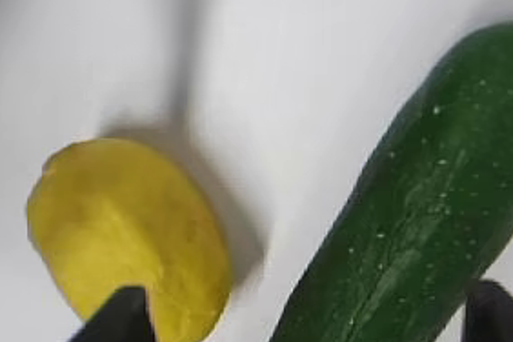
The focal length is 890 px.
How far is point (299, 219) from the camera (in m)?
0.276
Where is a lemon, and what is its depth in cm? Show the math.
Location: (128, 237)
Edges: (59, 290), (206, 199)
Apparent span = sqrt((206 - 59)^2 + (290 - 199)^2) = 173 px
Physical span: about 4.9 cm
Distance = focal length * physical span / apparent span = 890 * 4.9 / 173 = 25.2 cm
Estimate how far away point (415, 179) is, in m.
0.225
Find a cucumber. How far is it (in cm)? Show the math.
Location: (402, 266)
Edges: (320, 245), (446, 324)
Apparent span = sqrt((446 - 320)^2 + (324 - 245)^2) = 149 px
Physical span: about 4.0 cm
Distance = focal length * physical span / apparent span = 890 * 4.0 / 149 = 23.9 cm
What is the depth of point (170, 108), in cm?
27.4
